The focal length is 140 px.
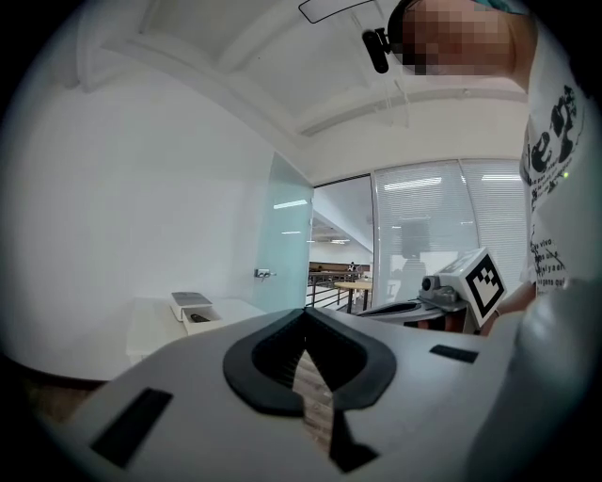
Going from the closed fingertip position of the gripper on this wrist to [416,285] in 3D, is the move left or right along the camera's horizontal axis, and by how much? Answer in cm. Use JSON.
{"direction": "right", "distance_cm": 116.7}

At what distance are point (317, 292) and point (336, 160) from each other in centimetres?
253.9

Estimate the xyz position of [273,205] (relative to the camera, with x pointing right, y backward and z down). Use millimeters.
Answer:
(-303, -1443, -367)

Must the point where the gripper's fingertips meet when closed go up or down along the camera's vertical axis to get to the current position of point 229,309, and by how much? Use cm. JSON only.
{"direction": "down", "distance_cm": 43.0}

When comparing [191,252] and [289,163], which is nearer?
[191,252]

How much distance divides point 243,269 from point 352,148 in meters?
2.15

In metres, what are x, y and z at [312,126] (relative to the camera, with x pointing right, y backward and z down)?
(0.180, -2.052, -1.961)

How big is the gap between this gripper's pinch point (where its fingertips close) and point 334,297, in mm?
3922

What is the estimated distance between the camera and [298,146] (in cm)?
231.2

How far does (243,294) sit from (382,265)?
57.37 inches

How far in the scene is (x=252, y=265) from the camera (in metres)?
1.24

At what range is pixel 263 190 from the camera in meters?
1.47

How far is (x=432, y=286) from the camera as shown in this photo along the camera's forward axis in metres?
0.16

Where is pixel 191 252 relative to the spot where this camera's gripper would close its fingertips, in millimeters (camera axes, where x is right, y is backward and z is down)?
(-825, -782, 35)

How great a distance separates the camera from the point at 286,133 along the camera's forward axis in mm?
2024

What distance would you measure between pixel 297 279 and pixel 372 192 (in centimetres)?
142.9

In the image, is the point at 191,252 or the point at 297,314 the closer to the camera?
the point at 297,314

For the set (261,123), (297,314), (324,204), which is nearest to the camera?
(297,314)

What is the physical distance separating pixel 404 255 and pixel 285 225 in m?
1.35

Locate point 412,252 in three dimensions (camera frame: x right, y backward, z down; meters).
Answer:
(1.155, -1.272, 0.126)

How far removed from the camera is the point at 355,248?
5.51m

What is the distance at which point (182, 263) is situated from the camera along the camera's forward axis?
2.732ft

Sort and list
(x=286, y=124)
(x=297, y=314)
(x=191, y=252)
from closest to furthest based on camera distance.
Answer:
(x=297, y=314) → (x=191, y=252) → (x=286, y=124)

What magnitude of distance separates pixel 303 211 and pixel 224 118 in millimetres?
1406

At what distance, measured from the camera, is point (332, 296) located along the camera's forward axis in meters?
3.29

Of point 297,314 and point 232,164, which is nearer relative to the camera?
point 297,314

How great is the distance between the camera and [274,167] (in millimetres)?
1431
